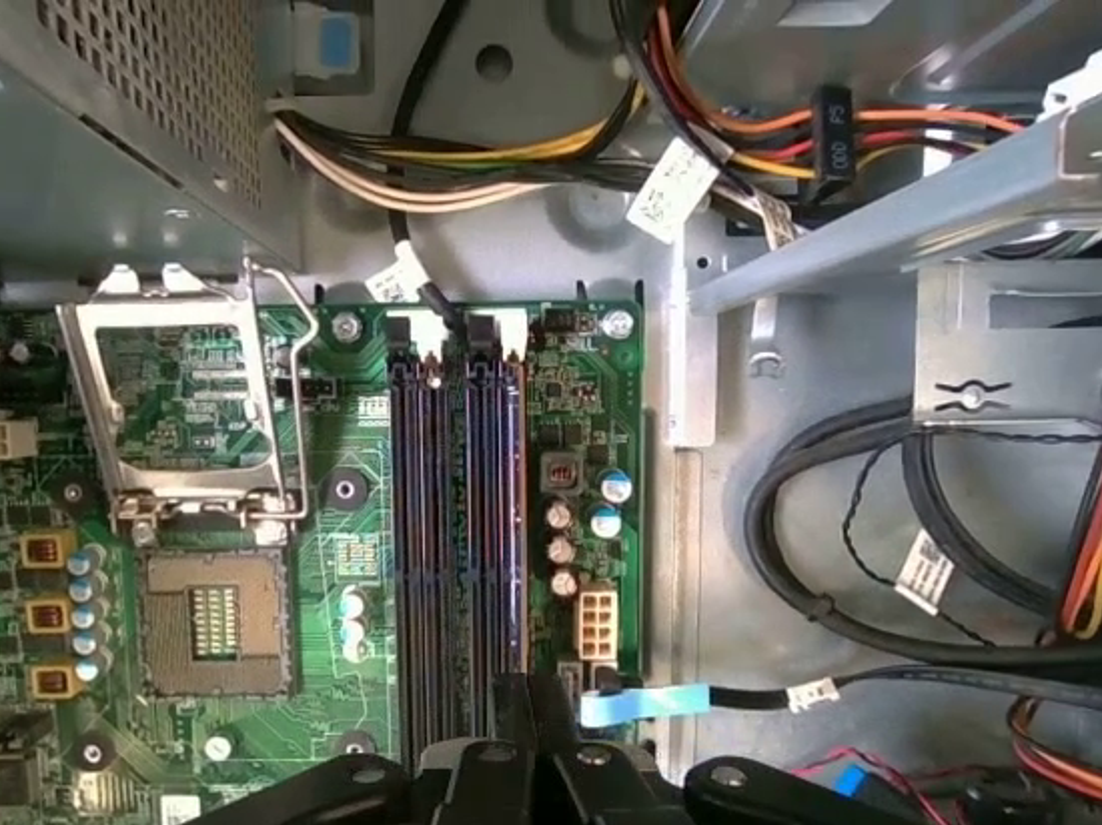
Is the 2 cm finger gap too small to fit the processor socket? yep
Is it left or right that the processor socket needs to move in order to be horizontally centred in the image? right
